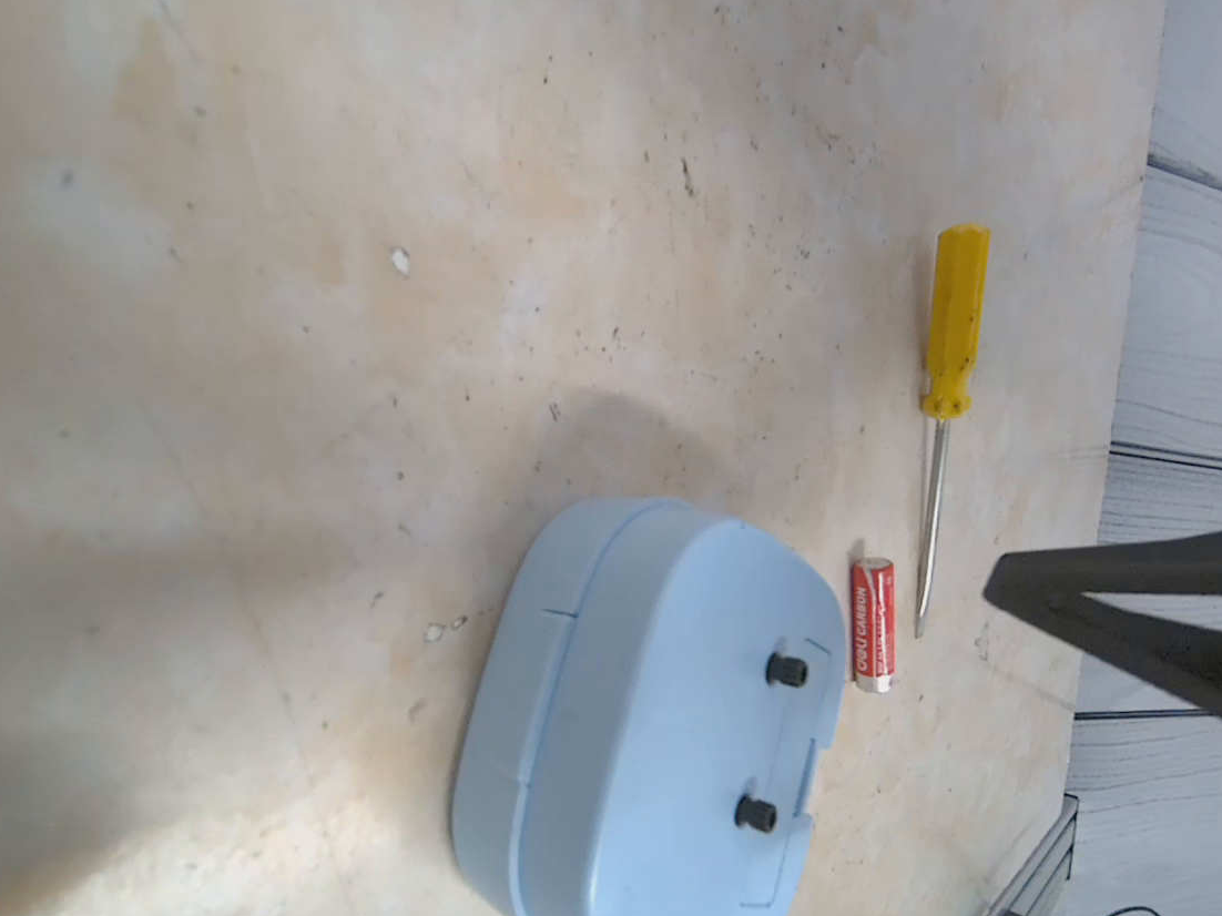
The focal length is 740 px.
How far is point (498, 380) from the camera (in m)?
0.147
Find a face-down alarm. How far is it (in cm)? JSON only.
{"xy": [647, 745], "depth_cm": 13.5}
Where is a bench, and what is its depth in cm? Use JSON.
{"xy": [1, 413], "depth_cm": 9.2}
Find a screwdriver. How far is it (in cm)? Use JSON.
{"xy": [955, 331], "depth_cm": 28.7}
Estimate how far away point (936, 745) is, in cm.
37.5
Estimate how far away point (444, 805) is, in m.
0.151
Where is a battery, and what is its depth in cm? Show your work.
Position in the image: (877, 624)
Opposite edges: (872, 557), (874, 691)
Size in pixels = sqrt((874 - 872)^2 + (691 - 557)^2) = 134 px
True size ≈ 5.0 cm
Distance = focal length * true size / size in pixels = 740 * 5.0 / 134 = 27.6 cm
